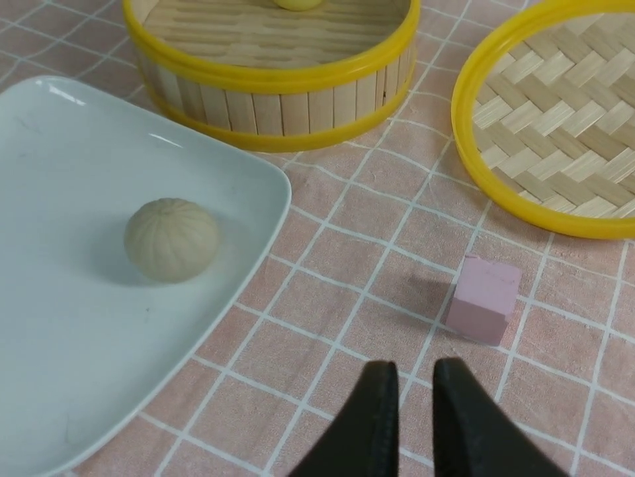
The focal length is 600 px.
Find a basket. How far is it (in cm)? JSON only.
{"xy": [271, 77], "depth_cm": 40.1}
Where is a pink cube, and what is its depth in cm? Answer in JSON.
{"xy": [489, 279], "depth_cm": 34.6}
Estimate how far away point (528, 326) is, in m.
0.369
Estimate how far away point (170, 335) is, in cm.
34.3
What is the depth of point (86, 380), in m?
0.326
